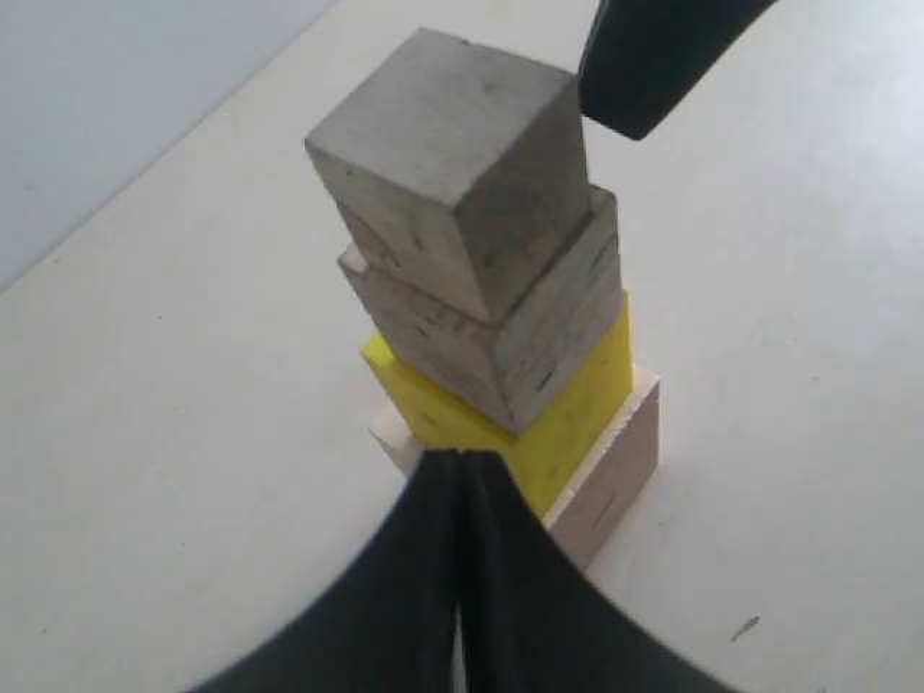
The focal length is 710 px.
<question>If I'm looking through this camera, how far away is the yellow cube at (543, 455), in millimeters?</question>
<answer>213 mm</answer>
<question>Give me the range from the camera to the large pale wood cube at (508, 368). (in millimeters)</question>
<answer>168 mm</answer>
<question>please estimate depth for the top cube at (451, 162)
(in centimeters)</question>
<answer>13 cm</answer>
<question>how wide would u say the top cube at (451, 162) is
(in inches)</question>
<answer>2 in</answer>
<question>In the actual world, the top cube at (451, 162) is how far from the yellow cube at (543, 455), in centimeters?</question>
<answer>11 cm</answer>
